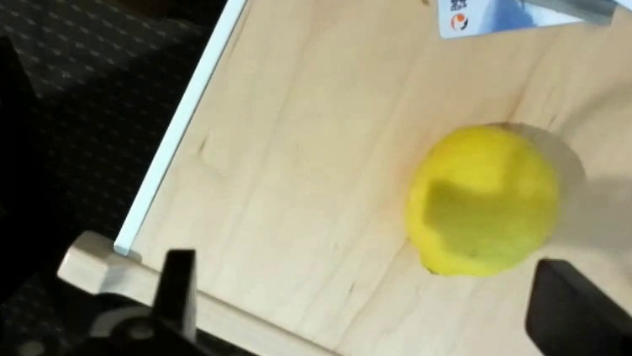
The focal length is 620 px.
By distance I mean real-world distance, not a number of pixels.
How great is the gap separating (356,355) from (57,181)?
2.656ft

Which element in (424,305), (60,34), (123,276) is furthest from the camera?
(60,34)

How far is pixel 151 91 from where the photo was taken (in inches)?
40.21

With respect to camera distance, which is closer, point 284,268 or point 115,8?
point 284,268

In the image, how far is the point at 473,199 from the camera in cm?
29.5

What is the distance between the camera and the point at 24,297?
3.286 feet

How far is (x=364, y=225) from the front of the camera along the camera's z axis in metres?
0.35

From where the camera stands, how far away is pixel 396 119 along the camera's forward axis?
1.115 ft

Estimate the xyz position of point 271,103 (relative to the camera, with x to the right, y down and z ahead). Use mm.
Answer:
(-24, -40, 328)

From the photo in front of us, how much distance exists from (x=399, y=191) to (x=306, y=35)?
0.323 ft

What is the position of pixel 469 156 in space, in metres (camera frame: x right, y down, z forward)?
(0.072, -0.010, 0.303)

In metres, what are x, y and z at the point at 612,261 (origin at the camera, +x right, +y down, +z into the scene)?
(0.169, 0.048, 0.370)

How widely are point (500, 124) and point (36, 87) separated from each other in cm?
85.8

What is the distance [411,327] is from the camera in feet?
1.18

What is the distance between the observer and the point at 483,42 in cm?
34.0

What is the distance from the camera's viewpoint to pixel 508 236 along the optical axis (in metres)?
0.29

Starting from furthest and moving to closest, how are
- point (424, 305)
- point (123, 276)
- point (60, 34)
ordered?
point (60, 34)
point (424, 305)
point (123, 276)

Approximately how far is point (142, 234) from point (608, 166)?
26.1 centimetres

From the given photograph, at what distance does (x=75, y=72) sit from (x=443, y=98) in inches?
31.99

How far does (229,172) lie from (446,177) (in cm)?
11.3

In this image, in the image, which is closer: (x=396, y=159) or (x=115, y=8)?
(x=396, y=159)

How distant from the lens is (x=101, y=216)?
1.04m
